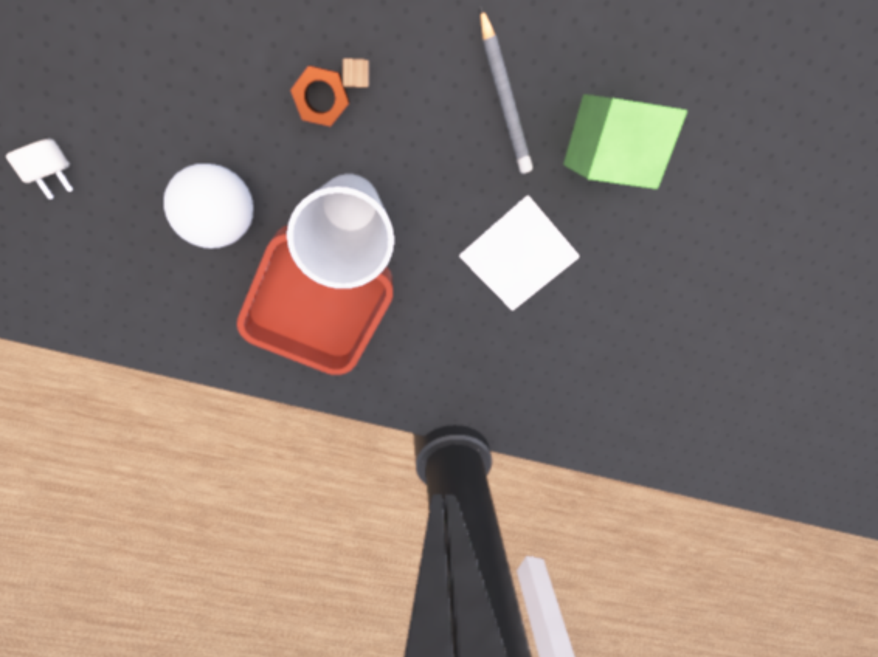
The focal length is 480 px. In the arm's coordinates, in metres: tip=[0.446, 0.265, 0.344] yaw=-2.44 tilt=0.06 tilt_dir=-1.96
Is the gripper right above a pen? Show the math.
Pen: pixel (504, 95)
Going straight down, the gripper lands at: (401, 190)
Gap right in the picture ≈ 0.081 m
Gap up in the picture ≈ 0.079 m
Picture right, in the arm's axes = (cos(yaw), sin(yaw)) = (cos(-2.44), sin(-2.44)) = (-0.764, -0.645)
Picture up, in the arm's axes = (-sin(yaw), cos(yaw)) = (0.645, -0.764)
Move = gap right × picture right + gap up × picture up = 0.081 × (-0.764, -0.645) + 0.079 × (0.645, -0.764) = (-0.011, -0.113) m
New position = tip + move = (0.446, 0.265) + (-0.011, -0.113) = (0.435, 0.152) m
Distance to move = √((-0.011)² + (-0.113)²) = 0.114 m
Lined up (within 0.02 m)? 0.114 ≥ 0.02, so no
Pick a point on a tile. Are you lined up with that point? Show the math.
Tile: pixel (518, 253)
Going straight down, the gripper lands at: (401, 190)
Gap right in the picture ≈ 0.112 m
Gap up in the picture ≈ -0.058 m
Picture right, in the arm's axes = (cos(yaw), sin(yaw)) = (cos(-2.44), sin(-2.44)) = (-0.764, -0.645)
Picture up, in the arm's axes = (-sin(yaw), cos(yaw)) = (0.645, -0.764)
Move = gap right × picture right + gap up × picture up = 0.112 × (-0.764, -0.645) + (-0.058) × (0.645, -0.764) = (-0.123, -0.028) m
New position = tip + move = (0.446, 0.265) + (-0.123, -0.028) = (0.323, 0.237) m
Distance to move = √((-0.123)² + (-0.028)²) = 0.126 m
Lined up (within 0.02 m)? 0.126 ≥ 0.02, so no
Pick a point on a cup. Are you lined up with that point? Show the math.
Cup: pixel (342, 233)
Going straight down, the gripper lands at: (401, 190)
Gap right in the picture ≈ -0.053 m
Gap up in the picture ≈ -0.035 m
Picture right, in the arm's axes = (cos(yaw), sin(yaw)) = (cos(-2.44), sin(-2.44)) = (-0.764, -0.645)
Picture up, in the arm's axes = (-sin(yaw), cos(yaw)) = (0.645, -0.764)
Move = gap right × picture right + gap up × picture up = -0.053 × (-0.764, -0.645) + (-0.035) × (0.645, -0.764) = (0.018, 0.061) m
New position = tip + move = (0.446, 0.265) + (0.018, 0.061) = (0.464, 0.326) m
Distance to move = √(0.018² + 0.061²) = 0.064 m
Lined up (within 0.02 m)? 0.064 ≥ 0.02, so no
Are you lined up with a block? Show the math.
Block: pixel (356, 72)
Going straight down, the gripper lands at: (401, 190)
Gap right in the picture ≈ -0.036 m
Gap up in the picture ≈ 0.093 m
Picture right, in the arm's axes = (cos(yaw), sin(yaw)) = (cos(-2.44), sin(-2.44)) = (-0.764, -0.645)
Picture up, in the arm's axes = (-sin(yaw), cos(yaw)) = (0.645, -0.764)
Move = gap right × picture right + gap up × picture up = -0.036 × (-0.764, -0.645) + 0.093 × (0.645, -0.764) = (0.087, -0.048) m
New position = tip + move = (0.446, 0.265) + (0.087, -0.048) = (0.533, 0.217) m
Distance to move = √(0.087² + (-0.048)²) = 0.099 m
Lined up (within 0.02 m)? 0.099 ≥ 0.02, so no
